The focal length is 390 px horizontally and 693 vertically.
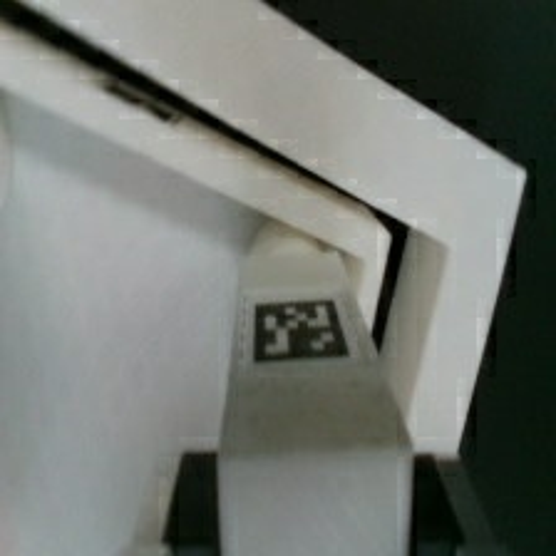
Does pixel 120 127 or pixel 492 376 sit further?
pixel 492 376

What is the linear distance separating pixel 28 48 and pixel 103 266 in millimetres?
48

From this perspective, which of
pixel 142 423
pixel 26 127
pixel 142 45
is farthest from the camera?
pixel 142 423

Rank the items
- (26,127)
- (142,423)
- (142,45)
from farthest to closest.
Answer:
(142,423) > (26,127) > (142,45)

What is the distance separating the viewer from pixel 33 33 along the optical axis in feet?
0.397

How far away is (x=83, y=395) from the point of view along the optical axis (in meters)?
0.151

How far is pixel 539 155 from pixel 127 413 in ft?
0.558

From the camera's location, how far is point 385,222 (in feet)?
0.501

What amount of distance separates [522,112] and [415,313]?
6.2 cm

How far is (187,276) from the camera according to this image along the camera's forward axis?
147 millimetres

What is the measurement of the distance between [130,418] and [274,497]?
10.9 cm

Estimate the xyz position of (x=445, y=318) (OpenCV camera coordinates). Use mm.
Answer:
(54, 8, 130)

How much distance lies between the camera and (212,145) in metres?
0.119

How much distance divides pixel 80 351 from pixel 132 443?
28 mm

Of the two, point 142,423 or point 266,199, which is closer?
point 266,199

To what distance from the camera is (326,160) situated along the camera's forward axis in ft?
0.391

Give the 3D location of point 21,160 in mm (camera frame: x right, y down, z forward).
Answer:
(-90, -22, 135)

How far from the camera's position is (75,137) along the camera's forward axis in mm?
136

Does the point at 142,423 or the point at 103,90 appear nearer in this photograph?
the point at 103,90

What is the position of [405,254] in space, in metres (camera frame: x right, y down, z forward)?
(0.048, -0.004, 0.152)

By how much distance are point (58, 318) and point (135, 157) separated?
0.045 metres

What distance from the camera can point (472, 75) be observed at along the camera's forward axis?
14.6 cm

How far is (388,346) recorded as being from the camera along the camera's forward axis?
157 mm
